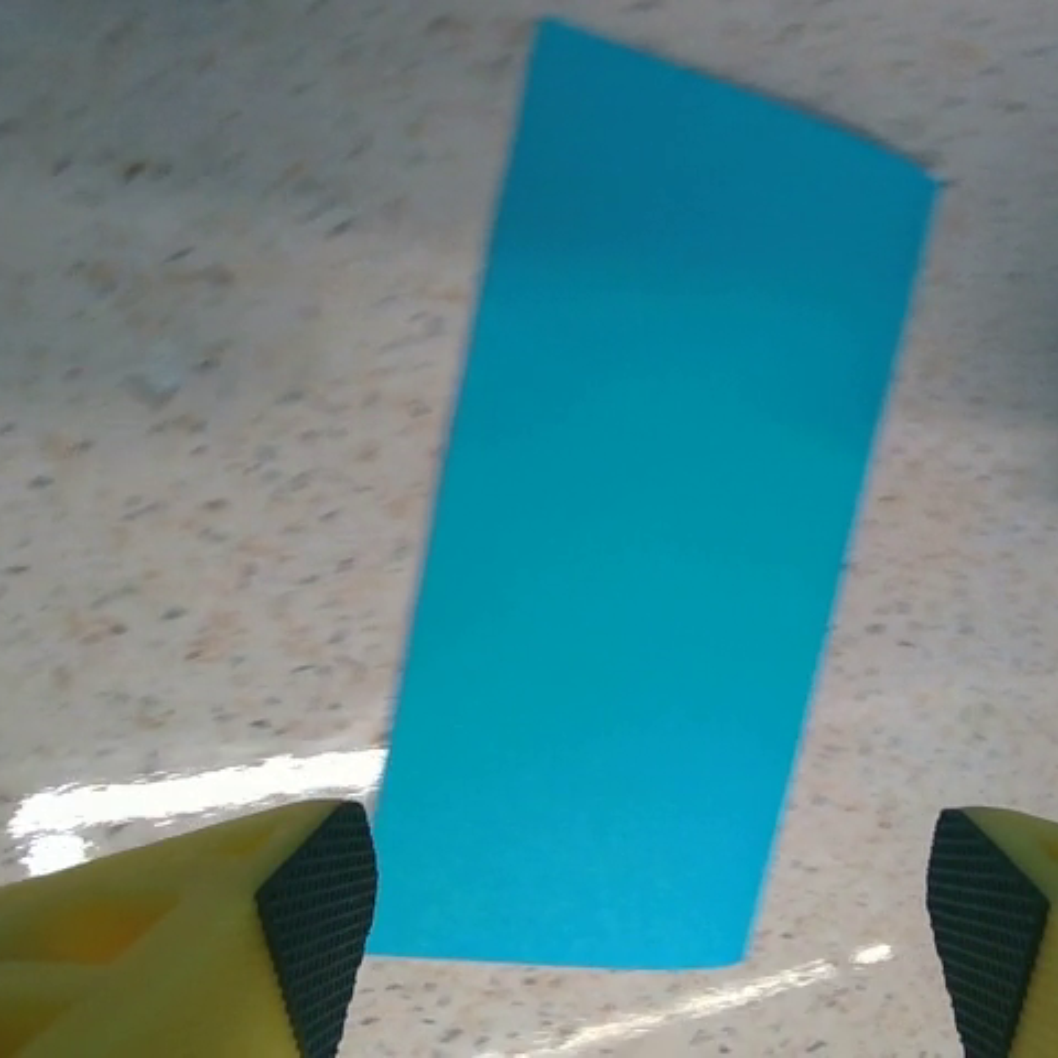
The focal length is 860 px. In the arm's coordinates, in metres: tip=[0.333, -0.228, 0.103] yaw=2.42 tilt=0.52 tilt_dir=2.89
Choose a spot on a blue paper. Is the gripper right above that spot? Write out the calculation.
Blue paper: pixel (706, 254)
Where the gripper would land: (447, 603)
Error right in the picture ≈ 0.057 m
Error up in the picture ≈ 0.068 m
Picture right, in the arm's axes = (cos(yaw), sin(yaw)) = (cos(2.42), sin(2.42)) = (-0.751, 0.661)
Picture up, in the arm's axes = (-sin(yaw), cos(yaw)) = (-0.661, -0.751)
Move = error right × picture right + error up × picture up = 0.057 × (-0.751, 0.661) + 0.068 × (-0.661, -0.751) = (-0.088, -0.013) m
Goal = tip + move = (0.333, -0.228) + (-0.088, -0.013) = (0.245, -0.241) m
Length of the move = √((-0.088)² + (-0.013)²) = 0.089 m
Lined up (within 0.02 m)? 0.089 ≥ 0.02, so no
